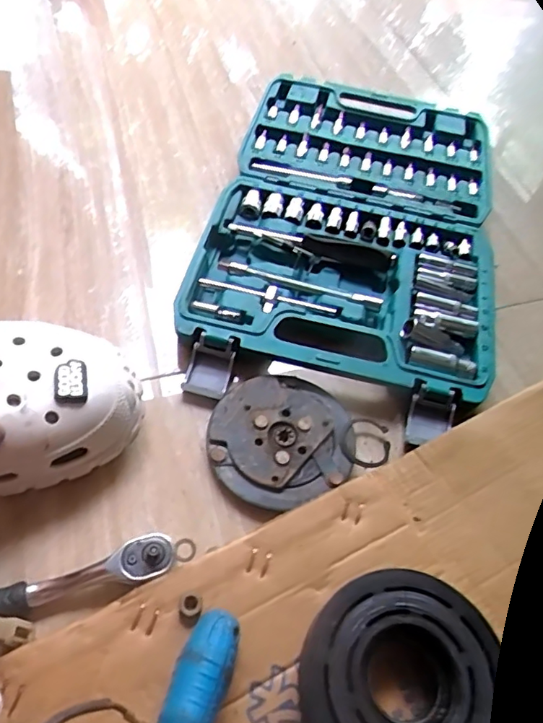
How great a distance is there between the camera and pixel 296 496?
1.163ft

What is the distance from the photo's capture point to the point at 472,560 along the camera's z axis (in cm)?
33.8

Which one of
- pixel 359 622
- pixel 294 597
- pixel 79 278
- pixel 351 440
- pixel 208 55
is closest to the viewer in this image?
pixel 359 622

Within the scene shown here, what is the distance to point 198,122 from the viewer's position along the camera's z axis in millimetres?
605

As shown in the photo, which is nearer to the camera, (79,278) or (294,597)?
(294,597)

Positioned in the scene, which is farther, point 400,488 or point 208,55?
point 208,55

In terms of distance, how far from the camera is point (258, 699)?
287mm

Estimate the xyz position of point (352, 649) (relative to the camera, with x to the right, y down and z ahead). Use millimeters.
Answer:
(41, 146, 272)

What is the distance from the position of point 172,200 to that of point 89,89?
22.5 centimetres

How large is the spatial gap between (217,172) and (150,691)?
0.455m

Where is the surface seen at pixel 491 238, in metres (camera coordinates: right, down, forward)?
(0.204, -0.114, 0.500)

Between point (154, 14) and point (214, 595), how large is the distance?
2.424ft

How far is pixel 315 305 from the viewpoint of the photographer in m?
0.436

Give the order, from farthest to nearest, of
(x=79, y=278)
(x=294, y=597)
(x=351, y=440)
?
1. (x=79, y=278)
2. (x=351, y=440)
3. (x=294, y=597)

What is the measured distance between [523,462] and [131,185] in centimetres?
43.2

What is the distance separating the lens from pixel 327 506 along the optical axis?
0.348 meters

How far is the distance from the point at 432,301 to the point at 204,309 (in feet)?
0.614

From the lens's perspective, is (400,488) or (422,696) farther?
(400,488)

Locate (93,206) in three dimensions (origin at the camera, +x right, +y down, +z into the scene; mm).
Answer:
(-167, -146, 505)

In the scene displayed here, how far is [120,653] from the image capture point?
0.954 ft

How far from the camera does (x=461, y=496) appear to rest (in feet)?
1.188

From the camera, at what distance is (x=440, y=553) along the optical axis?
341 millimetres

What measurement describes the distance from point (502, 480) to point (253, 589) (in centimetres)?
18.1
